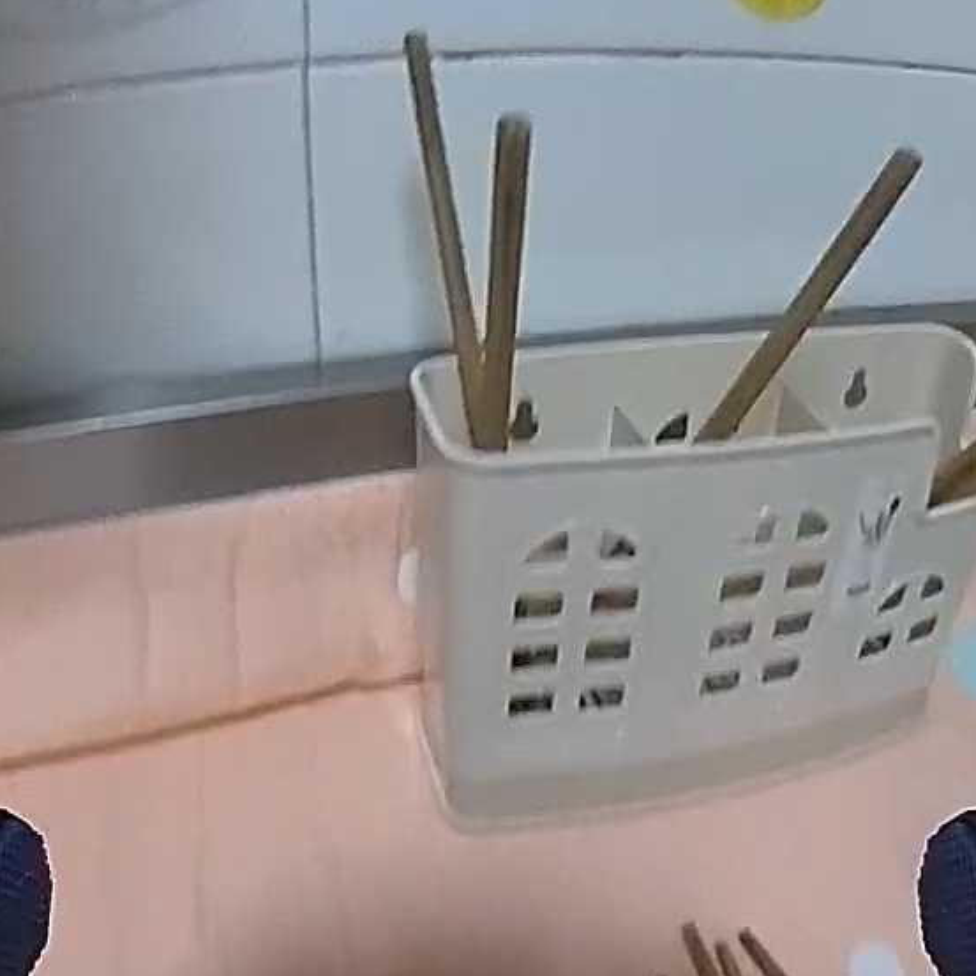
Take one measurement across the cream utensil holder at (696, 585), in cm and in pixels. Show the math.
True size ≈ 15.2 cm
Opposite edges: (689, 336), (721, 783)
Size in pixels = √((721 - 689)² + (783 - 336)²) = 448 px
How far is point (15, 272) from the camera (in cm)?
33.8
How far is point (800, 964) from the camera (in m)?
0.305
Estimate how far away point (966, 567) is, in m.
0.353
